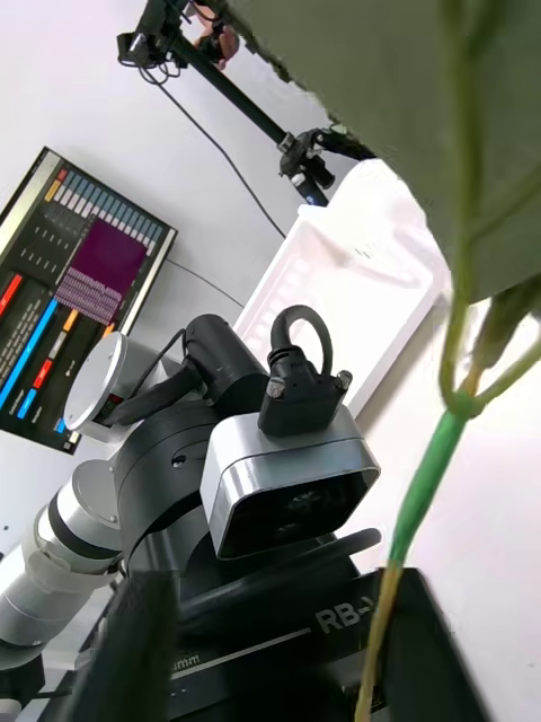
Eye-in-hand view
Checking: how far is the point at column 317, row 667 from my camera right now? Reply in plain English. The z-distance from the camera to the point at column 317, row 667 is 12.7 centimetres.
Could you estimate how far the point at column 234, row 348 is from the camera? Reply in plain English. The z-distance from the camera to the point at column 234, row 348 is 26.1 centimetres.
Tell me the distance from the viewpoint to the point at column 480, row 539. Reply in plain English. In camera coordinates, the point at column 480, row 539 has a depth of 37.9 centimetres.
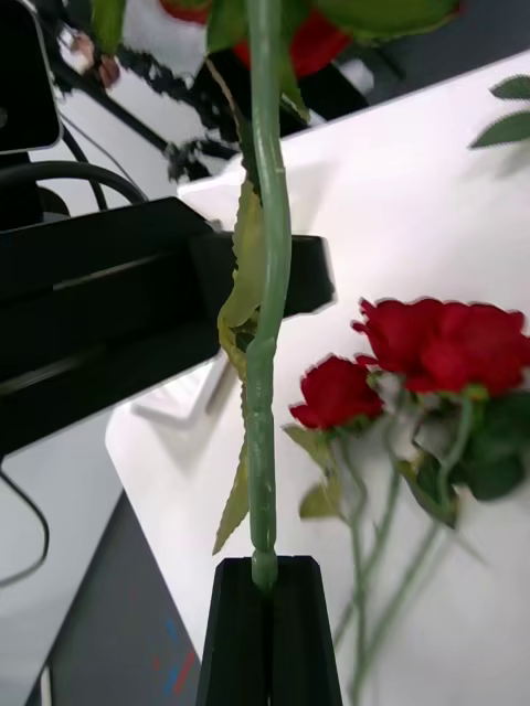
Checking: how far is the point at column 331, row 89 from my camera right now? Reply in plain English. The z-distance from the camera to the point at column 331, row 89 is 147.4 centimetres.
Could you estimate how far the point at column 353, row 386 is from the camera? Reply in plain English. The z-distance from the camera to the point at column 353, row 386 is 38.5 centimetres.
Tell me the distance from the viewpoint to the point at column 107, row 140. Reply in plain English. In camera coordinates, the point at column 107, row 140 has a depth of 207.3 centimetres.
